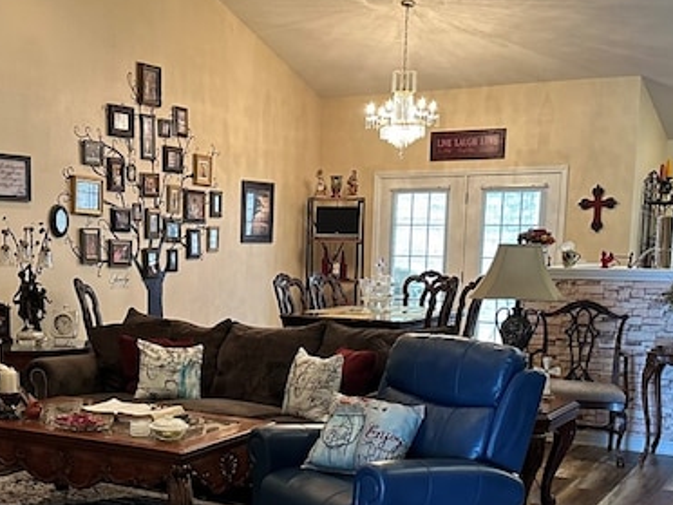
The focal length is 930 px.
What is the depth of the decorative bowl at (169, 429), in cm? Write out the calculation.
Edge pixels: (150, 427), (189, 427)
True size ≈ 16.5 cm
Size in the image = 189 − 150 = 39 px
Depth = focal length × true size / size in the image = 930 × 16.5 / 39 = 393.5 cm
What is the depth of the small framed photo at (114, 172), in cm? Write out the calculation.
Edge pixels: (116, 156), (115, 193)
True size ≈ 29.7 cm
Size in the image = √((116 − 115)² + (193 − 156)²) = 37 px
Depth = focal length × true size / size in the image = 930 × 29.7 / 37 = 746.5 cm
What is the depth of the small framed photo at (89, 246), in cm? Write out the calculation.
Edge pixels: (90, 228), (90, 265)
True size ≈ 29.1 cm
Size in the image = 265 − 228 = 37 px
Depth = focal length × true size / size in the image = 930 × 29.1 / 37 = 731.4 cm
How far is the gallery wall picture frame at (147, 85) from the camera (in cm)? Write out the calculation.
Edge pixels: (148, 63), (148, 107)
True size ≈ 36.2 cm
Size in the image = 107 − 63 = 44 px
Depth = focal length × true size / size in the image = 930 × 36.2 / 44 = 765.1 cm
